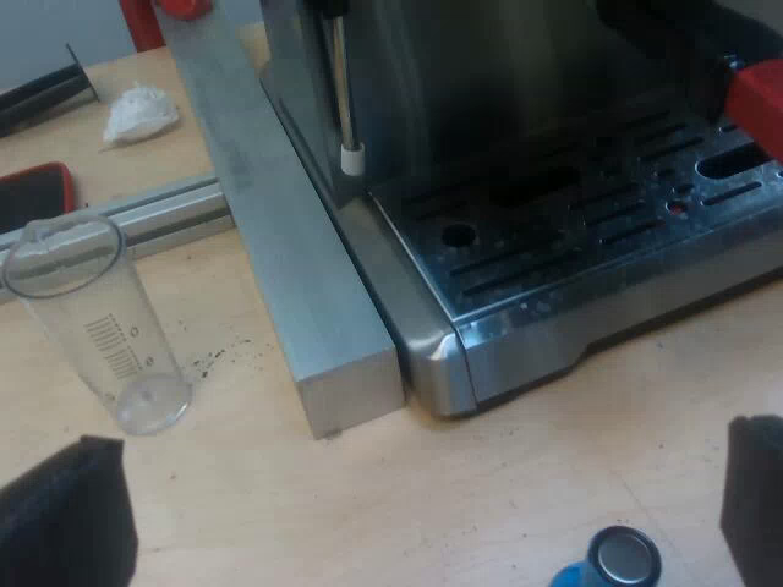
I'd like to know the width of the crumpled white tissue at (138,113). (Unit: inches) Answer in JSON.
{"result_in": 2.1}
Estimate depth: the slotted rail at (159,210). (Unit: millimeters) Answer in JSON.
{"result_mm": 475}
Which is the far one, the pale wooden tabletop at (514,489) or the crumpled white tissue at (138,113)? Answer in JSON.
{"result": "crumpled white tissue"}
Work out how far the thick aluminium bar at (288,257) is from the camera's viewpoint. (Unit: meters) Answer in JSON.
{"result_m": 0.403}
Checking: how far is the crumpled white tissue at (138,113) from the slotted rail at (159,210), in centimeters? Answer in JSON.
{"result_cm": 12.8}
